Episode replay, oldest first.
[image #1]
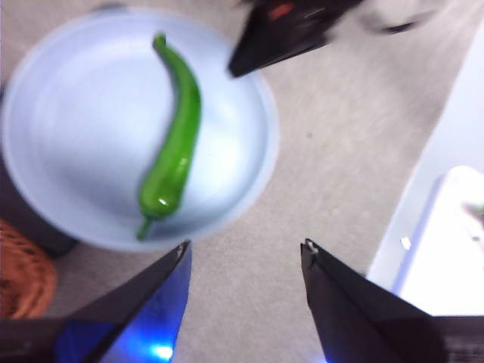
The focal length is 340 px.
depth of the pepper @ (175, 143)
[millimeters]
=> 260
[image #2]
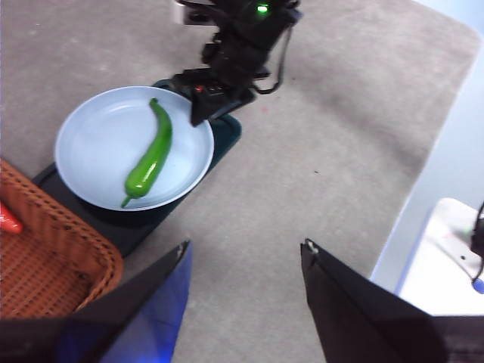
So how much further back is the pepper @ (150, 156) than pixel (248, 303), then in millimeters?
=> 61
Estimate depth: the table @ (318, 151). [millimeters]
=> 506
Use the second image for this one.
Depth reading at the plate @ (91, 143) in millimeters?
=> 468
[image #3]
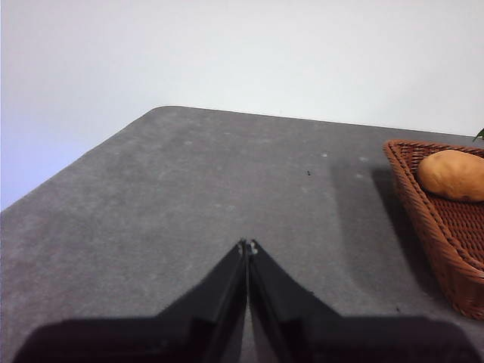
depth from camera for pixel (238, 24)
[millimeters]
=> 693
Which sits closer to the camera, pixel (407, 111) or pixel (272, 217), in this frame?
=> pixel (272, 217)
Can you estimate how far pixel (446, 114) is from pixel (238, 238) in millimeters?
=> 584
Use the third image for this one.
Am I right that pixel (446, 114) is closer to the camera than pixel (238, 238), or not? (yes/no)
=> no
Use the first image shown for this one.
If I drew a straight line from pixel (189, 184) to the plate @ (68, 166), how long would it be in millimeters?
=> 94
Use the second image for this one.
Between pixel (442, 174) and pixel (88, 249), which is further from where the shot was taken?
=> pixel (442, 174)
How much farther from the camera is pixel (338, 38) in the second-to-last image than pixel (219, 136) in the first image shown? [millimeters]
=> 325
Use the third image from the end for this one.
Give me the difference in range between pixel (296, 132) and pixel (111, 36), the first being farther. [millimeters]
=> 117
